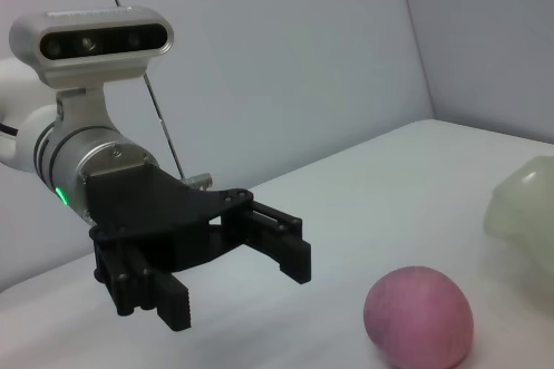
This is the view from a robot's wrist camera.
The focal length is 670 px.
<question>Width of the peach seen at (419, 320) please. Round it.</question>
<answer>Probably around 6 cm.</answer>
<question>Distance of the peach seen at (419, 320) from the lens? Round it.</question>
<answer>40 cm, roughly.</answer>
